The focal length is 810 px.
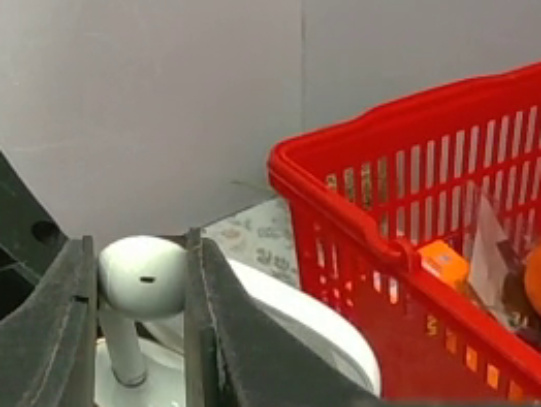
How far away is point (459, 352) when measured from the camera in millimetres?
476

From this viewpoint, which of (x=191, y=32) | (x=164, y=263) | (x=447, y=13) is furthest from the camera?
(x=191, y=32)

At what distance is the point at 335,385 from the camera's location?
8.5cm

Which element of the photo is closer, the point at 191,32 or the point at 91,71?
the point at 91,71

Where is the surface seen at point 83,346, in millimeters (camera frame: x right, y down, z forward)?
(-25, 19, 108)

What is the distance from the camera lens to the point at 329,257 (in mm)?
573

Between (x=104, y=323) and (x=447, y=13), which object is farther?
(x=447, y=13)

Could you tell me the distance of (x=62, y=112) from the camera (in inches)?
31.78

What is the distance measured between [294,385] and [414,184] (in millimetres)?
596

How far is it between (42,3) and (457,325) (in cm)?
49.7

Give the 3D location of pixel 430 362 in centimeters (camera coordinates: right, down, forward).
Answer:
(9.3, 9.4, 50.7)

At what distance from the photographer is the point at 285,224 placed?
36.74 inches

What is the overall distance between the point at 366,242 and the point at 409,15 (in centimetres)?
41.6

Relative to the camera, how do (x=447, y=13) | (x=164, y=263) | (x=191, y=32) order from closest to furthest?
(x=164, y=263) < (x=447, y=13) < (x=191, y=32)

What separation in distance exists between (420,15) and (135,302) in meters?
0.735

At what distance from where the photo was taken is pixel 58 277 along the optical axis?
4.65 inches

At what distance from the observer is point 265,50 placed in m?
0.943

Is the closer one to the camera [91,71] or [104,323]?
[104,323]

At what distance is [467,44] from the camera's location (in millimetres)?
804

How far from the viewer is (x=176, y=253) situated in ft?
0.501

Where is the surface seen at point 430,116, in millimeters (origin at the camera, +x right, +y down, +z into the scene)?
(121, -68, 646)

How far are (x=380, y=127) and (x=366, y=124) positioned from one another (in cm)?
1.3

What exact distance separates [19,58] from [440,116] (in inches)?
15.36
